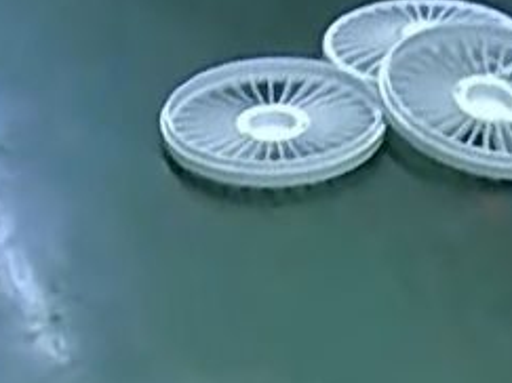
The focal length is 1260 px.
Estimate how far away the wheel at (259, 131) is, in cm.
52.7
